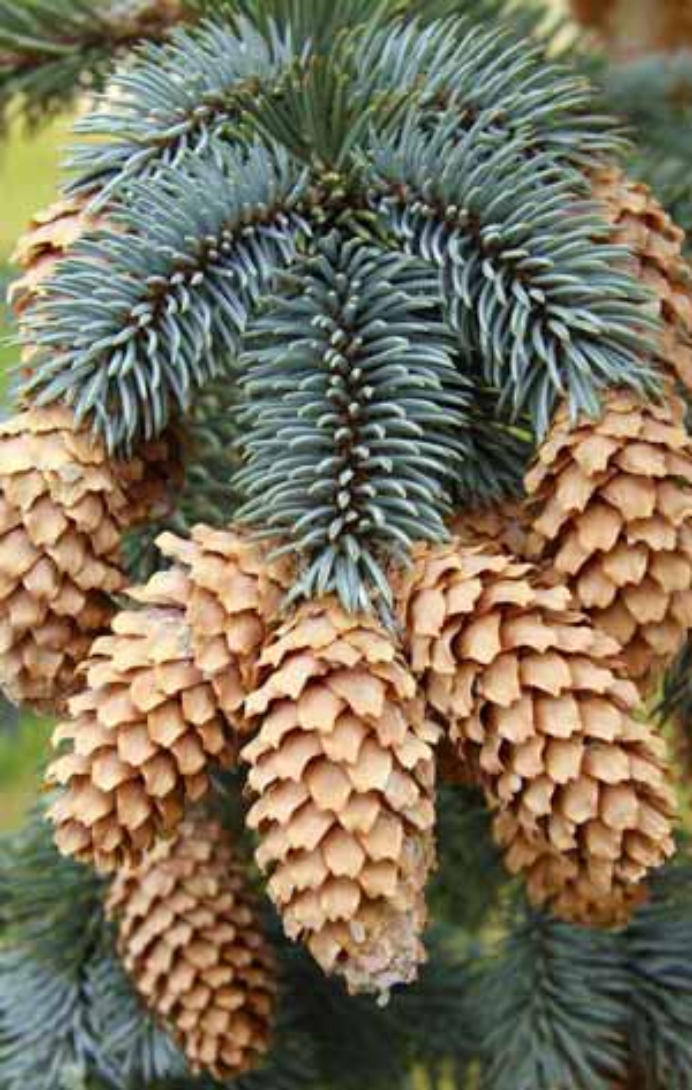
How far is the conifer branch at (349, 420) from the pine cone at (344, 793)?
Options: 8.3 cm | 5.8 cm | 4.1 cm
8.3 cm
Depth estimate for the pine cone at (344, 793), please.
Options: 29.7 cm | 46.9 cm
46.9 cm
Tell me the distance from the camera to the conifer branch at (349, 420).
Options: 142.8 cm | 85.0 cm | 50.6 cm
50.6 cm
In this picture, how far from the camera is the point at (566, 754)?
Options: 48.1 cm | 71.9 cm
48.1 cm
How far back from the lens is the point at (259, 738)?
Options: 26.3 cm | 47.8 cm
47.8 cm
